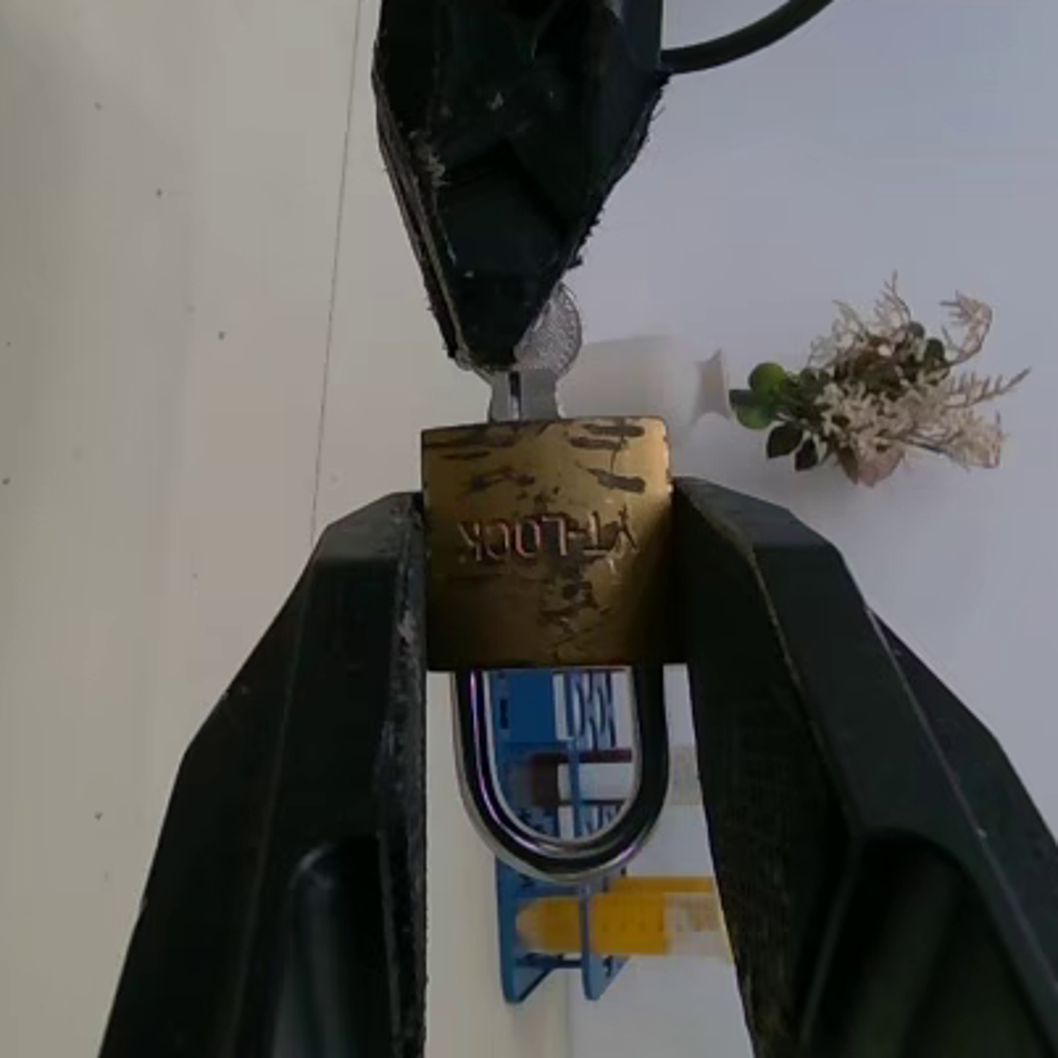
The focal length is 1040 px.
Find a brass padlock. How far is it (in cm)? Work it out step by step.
Location: (543, 511)
Endpoints: (544, 423), (551, 665)
Apparent size = √((551 - 544)² + (665 - 423)²) = 242 px
Actual size ≈ 2.3 cm
Depth = focal length × actual size / apparent size = 1040 × 2.3 / 242 = 9.9 cm
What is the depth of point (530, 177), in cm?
9.3
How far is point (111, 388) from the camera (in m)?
0.266
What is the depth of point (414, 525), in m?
0.093
